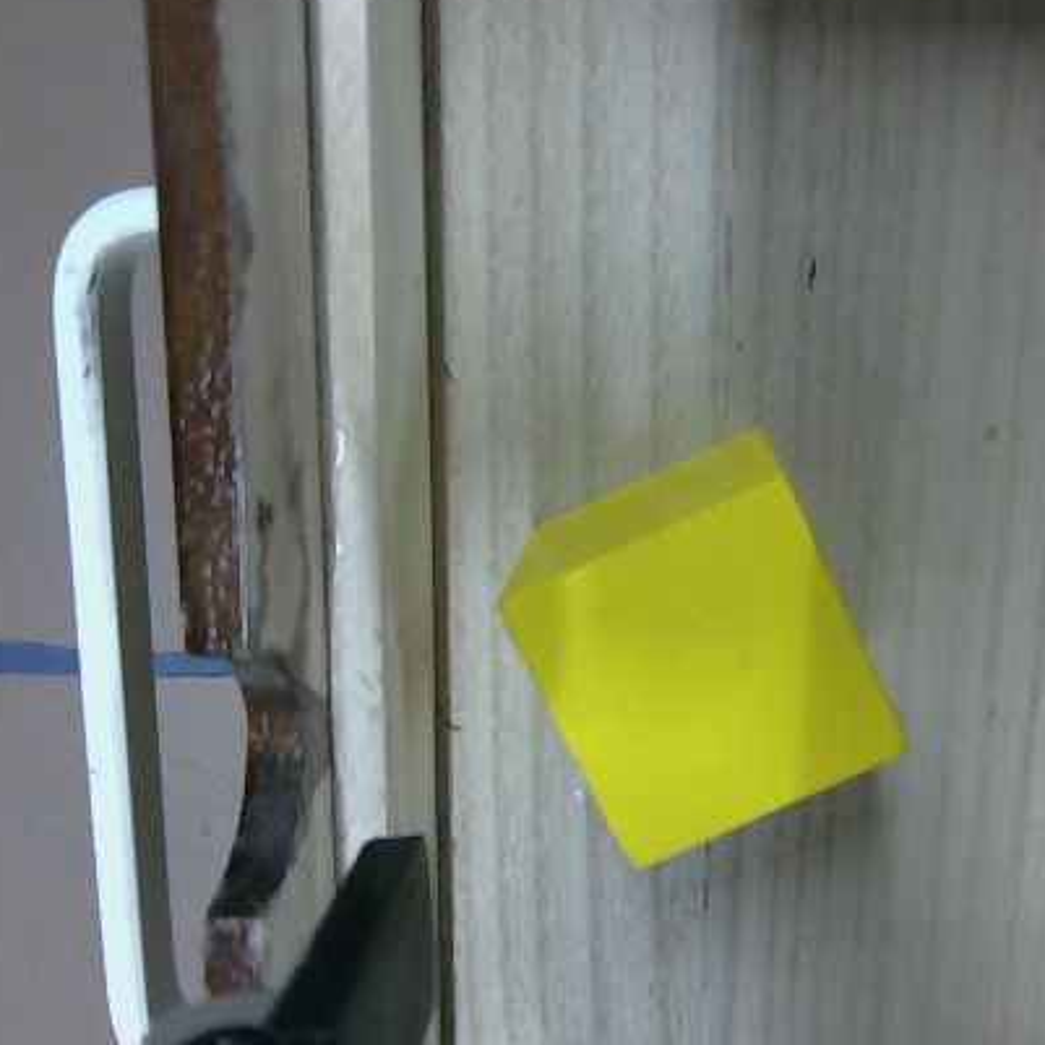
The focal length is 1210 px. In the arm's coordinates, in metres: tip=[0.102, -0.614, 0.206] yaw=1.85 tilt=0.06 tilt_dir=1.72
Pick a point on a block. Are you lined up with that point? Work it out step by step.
Block: at (676, 616)
Spot straight below the gripper: (765, 765)
Offset right in the image ≈ -0.013 m
Offset up in the image ≈ 0.026 m
Image right, in the arm's axes = (cos(yaw), sin(yaw)) = (cos(1.85), sin(1.85)) = (-0.276, 0.961)
Image up, in the arm's axes = (-sin(yaw), cos(yaw)) = (-0.961, -0.276)
Move = offset right * image right + offset up * image up = -0.013 * (-0.276, 0.961) + 0.026 * (-0.961, -0.276) = (-0.021, -0.020) m
New position = tip + move = (0.102, -0.614) + (-0.021, -0.020) = (0.081, -0.634) m
Distance to move = sqrt((-0.021)^2 + (-0.020)^2) = 0.029 m
Lined up (within 0.02 m)? 0.029 >= 0.02, so no
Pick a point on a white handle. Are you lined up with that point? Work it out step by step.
White handle: at (102, 248)
Spot straight below the gripper: (765, 765)
Offset right in the image ≈ -0.102 m
Offset up in the image ≈ 0.083 m
Image right, in the arm's axes = (cos(yaw), sin(yaw)) = (cos(1.85), sin(1.85)) = (-0.276, 0.961)
Image up, in the arm's axes = (-sin(yaw), cos(yaw)) = (-0.961, -0.276)
Move = offset right * image right + offset up * image up = -0.102 * (-0.276, 0.961) + 0.083 * (-0.961, -0.276) = (-0.052, -0.121) m
New position = tip + move = (0.102, -0.614) + (-0.052, -0.121) = (0.050, -0.735) m
Distance to move = sqrt((-0.052)^2 + (-0.121)^2) = 0.132 m
Lined up (within 0.02 m)? 0.132 >= 0.02, so no
